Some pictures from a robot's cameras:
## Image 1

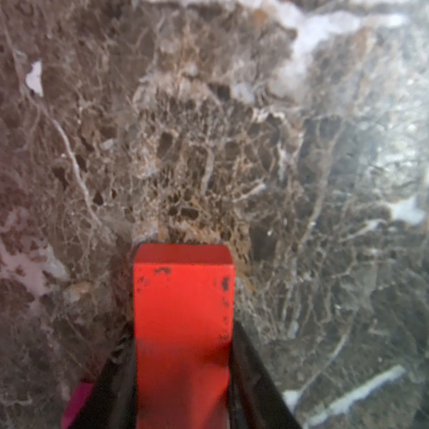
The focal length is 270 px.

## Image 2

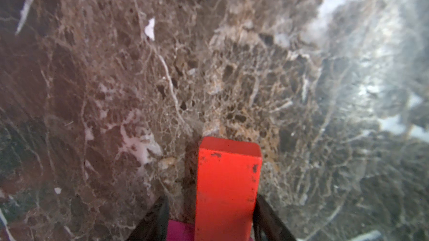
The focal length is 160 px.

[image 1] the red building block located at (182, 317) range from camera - 0.08 m.
